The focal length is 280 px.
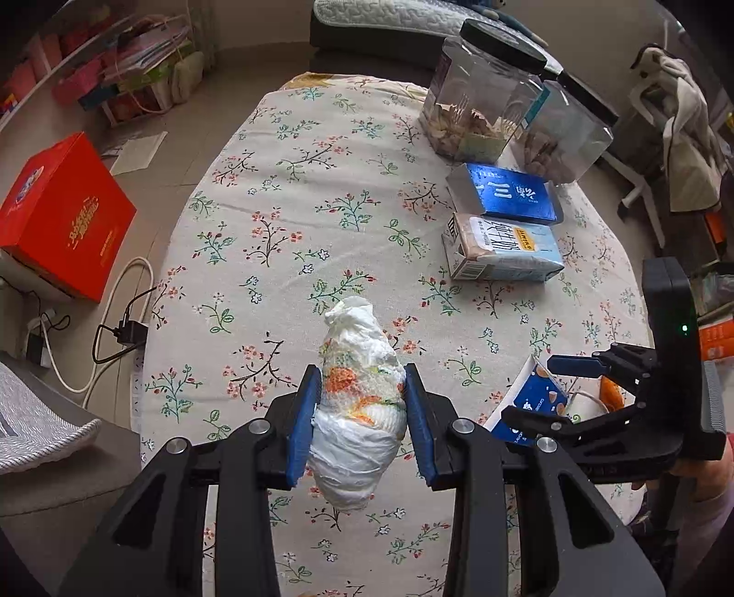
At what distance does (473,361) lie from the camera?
21.7 centimetres

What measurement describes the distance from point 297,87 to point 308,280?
0.310 meters

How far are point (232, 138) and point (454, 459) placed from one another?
0.370 metres

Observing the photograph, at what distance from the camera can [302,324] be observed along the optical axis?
21.0cm

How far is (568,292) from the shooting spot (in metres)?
0.254

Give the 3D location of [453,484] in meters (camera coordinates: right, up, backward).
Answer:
(0.025, -0.048, -0.062)

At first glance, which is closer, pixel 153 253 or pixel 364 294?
pixel 364 294

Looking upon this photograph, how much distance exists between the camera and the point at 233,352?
0.196 meters

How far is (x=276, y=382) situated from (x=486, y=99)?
12.69 inches

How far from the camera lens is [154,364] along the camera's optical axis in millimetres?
183

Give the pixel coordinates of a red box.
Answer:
(64,216)

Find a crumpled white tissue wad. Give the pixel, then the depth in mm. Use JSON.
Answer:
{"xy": [358, 395], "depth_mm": 90}

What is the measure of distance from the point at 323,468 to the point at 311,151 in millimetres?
289

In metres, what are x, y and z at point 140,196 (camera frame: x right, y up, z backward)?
(-0.575, 0.280, -0.529)

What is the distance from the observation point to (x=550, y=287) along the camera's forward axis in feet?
0.827

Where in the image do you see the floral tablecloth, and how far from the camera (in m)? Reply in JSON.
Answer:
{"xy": [285, 193], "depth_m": 0.249}

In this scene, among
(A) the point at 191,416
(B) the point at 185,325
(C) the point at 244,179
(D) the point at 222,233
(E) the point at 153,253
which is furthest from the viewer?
(E) the point at 153,253

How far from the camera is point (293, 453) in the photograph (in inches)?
2.73

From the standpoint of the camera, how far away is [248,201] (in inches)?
9.51

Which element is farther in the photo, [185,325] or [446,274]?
[446,274]
